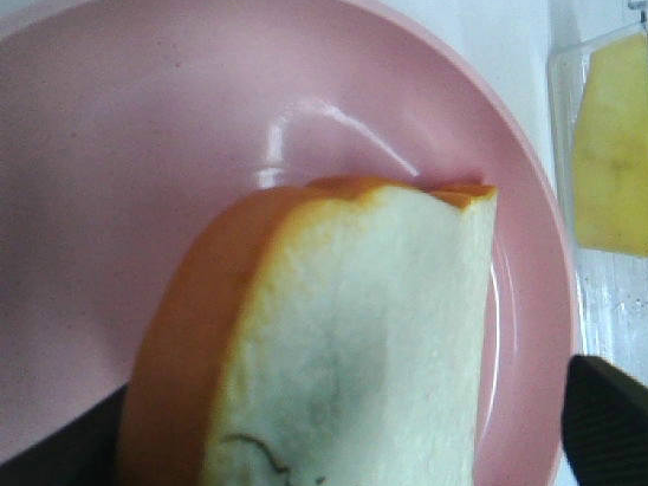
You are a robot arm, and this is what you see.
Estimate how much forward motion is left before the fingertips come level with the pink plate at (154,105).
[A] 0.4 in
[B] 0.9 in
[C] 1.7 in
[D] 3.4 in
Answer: C
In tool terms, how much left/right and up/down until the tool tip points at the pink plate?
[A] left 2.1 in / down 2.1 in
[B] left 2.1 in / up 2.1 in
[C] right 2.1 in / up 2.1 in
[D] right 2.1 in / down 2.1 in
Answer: B
